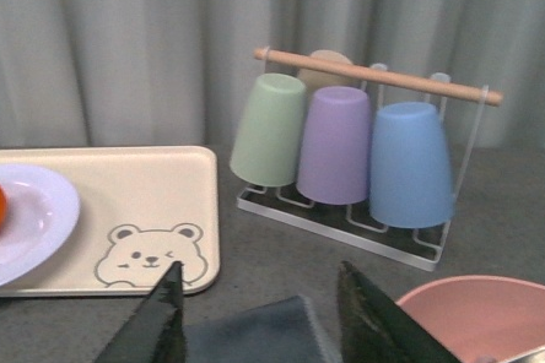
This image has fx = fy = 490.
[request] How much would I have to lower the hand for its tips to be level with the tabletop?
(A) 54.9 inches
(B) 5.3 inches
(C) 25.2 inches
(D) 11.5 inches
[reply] (D) 11.5 inches
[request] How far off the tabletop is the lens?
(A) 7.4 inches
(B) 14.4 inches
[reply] (B) 14.4 inches
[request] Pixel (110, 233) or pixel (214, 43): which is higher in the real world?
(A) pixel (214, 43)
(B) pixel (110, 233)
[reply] (A) pixel (214, 43)
